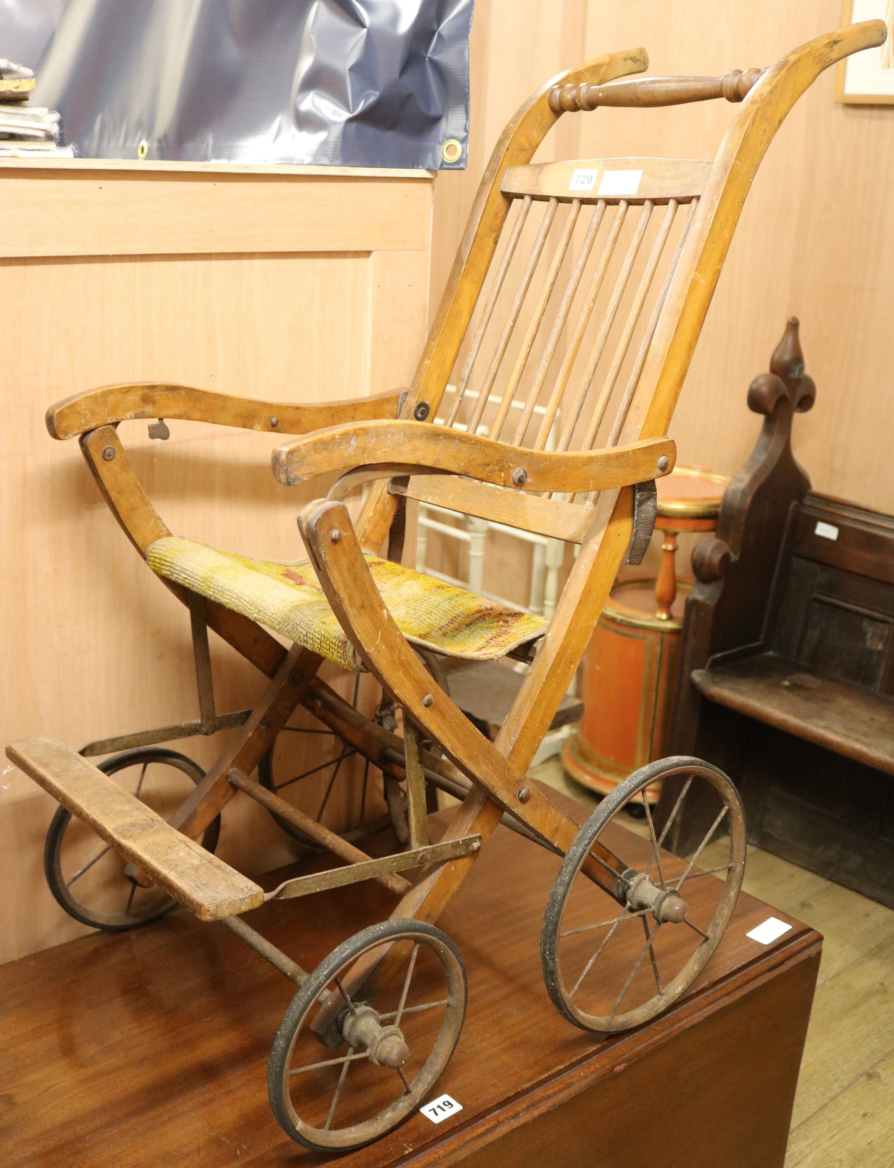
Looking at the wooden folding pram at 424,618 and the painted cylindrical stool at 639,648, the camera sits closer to the wooden folding pram.
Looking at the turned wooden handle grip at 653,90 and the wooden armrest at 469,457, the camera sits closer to the wooden armrest.
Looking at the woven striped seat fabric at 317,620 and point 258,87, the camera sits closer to the woven striped seat fabric at 317,620.
